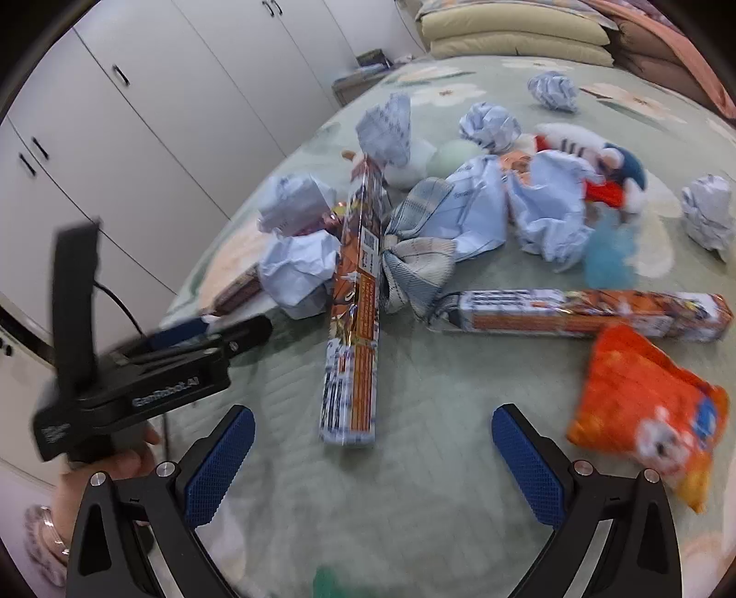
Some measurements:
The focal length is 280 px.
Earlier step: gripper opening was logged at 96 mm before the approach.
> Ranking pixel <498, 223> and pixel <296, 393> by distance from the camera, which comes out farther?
That's pixel <296, 393>.
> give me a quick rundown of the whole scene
A bed with a pale green floral cover is strewn with crumpled white wads, long printed boxes, a striped fabric bow and other small items. A hand holds a black gripper device on the left, and another gripper's blue-padded jaws are open in the foreground. White cupboards line the left side and folded bedding is stacked at the back.
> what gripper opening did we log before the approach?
The logged gripper opening was 96 mm.
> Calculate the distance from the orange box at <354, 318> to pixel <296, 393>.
roughly 61mm
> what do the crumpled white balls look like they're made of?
They look like they're made of paper.
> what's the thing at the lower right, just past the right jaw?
a small orange printed packet
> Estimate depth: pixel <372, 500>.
Roughly 107mm.
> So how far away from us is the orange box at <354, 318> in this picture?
120mm from the camera.
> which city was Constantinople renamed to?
Istanbul
